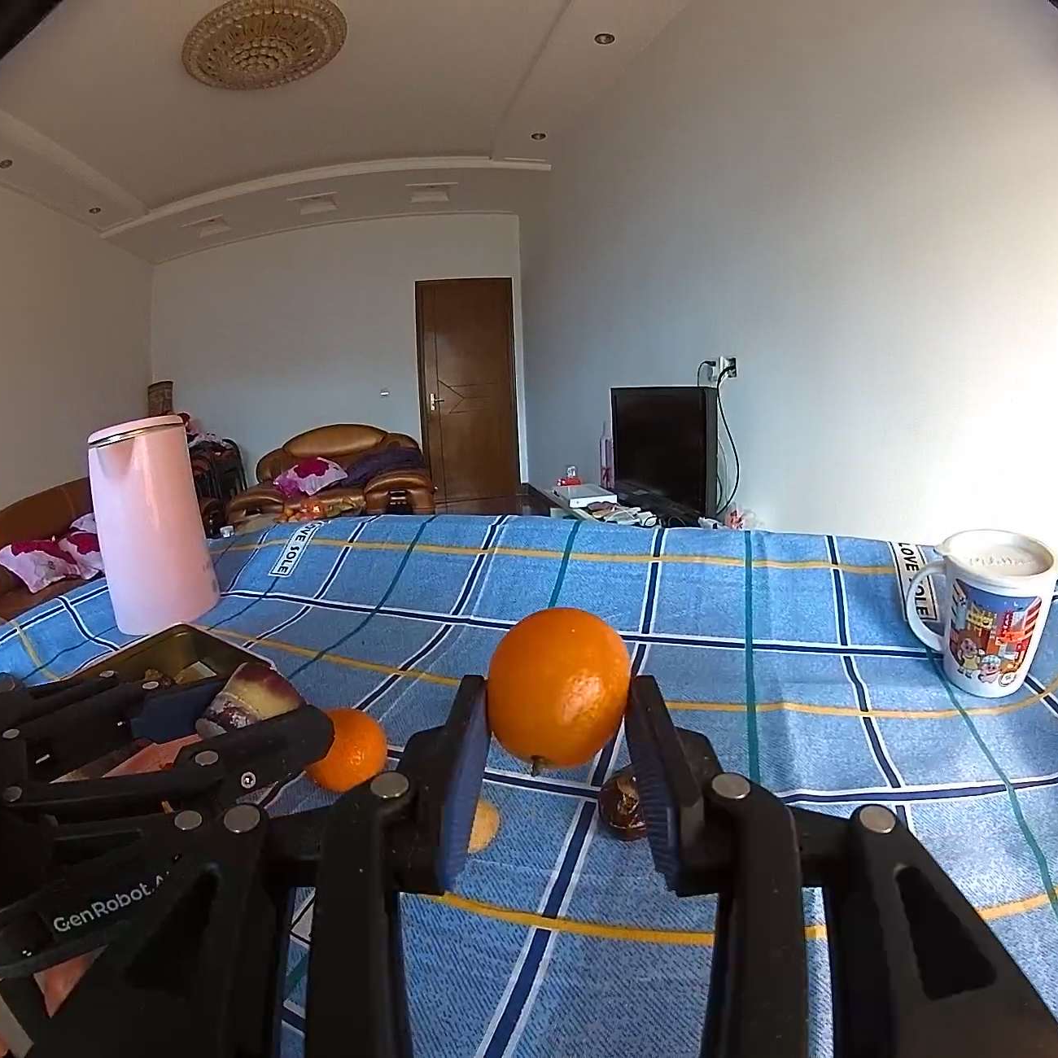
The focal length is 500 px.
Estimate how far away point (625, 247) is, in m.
2.112
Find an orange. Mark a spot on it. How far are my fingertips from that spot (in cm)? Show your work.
Where the fingertips would meet: pixel (558, 698), depth ~ 12.9 cm
Orange: pixel (559, 670), depth ~ 10.6 cm
Forward = object depth - fingertip depth = 10.6 - 12.9 = -2.3 cm
Right of the fingertips ~ 0.0 cm
Down from the fingertips ~ -1.3 cm
Straight-line distance = sqrt(forward**2 + right**2 + down**2) = sqrt((-2.3)**2 + 0.0**2 + (-1.3)**2) = 2.6 cm
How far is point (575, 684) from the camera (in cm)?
10.4
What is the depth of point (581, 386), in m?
2.985
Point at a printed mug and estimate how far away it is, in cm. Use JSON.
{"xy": [980, 592], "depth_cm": 22.8}
